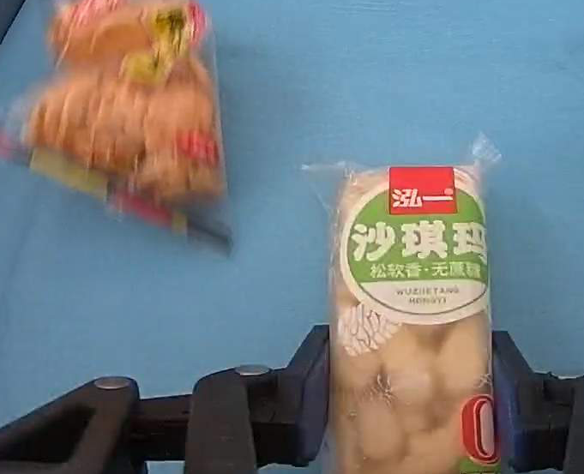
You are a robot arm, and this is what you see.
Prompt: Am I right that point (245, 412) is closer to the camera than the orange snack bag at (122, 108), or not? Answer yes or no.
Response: Yes

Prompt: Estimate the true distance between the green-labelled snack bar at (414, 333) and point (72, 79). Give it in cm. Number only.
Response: 13.2

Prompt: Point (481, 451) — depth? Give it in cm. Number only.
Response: 11.1

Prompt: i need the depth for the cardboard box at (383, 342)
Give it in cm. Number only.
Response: Not in this picture

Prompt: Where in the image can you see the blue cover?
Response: (462, 32)

